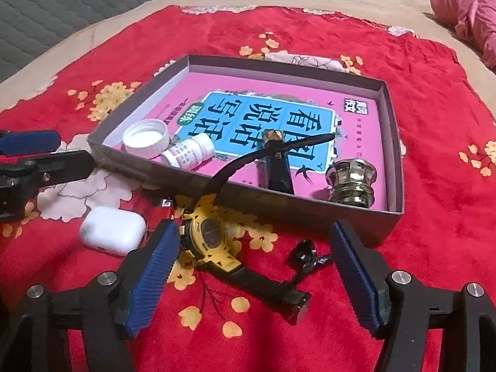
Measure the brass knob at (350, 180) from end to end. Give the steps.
Real size ≈ 3.6 cm
Edges: (348, 205), (353, 158)
Size in the image = sqrt((353 - 348)^2 + (205 - 158)^2) = 47 px
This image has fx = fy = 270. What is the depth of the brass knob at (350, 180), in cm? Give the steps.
Depth = focal length * real size / size in the image = 270 * 3.6 / 47 = 20.7 cm
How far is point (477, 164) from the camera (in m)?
0.255
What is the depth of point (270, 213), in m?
0.214
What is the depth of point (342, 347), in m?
0.137
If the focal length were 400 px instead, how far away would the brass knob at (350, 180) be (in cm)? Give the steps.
Depth = focal length * real size / size in the image = 400 * 3.6 / 47 = 30.6 cm
